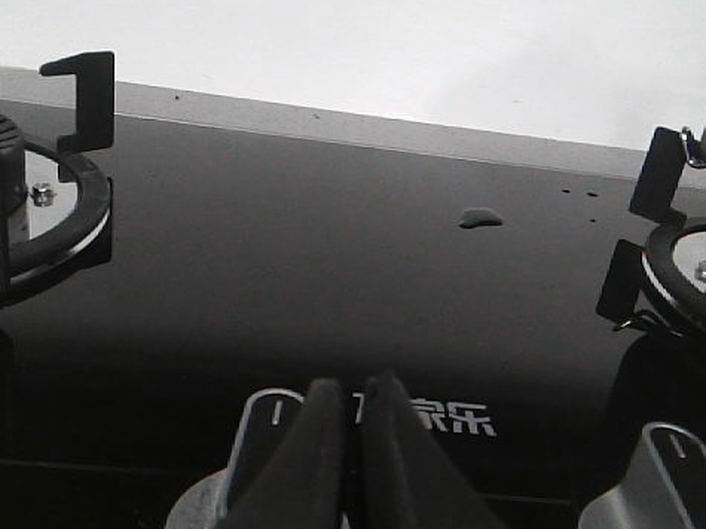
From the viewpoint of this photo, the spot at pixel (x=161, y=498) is 19.8 cm away.
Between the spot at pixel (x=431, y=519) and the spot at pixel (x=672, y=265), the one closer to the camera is the spot at pixel (x=431, y=519).
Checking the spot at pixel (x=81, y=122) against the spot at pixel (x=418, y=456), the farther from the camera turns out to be the spot at pixel (x=81, y=122).
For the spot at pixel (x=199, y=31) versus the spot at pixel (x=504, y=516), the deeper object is the spot at pixel (x=199, y=31).
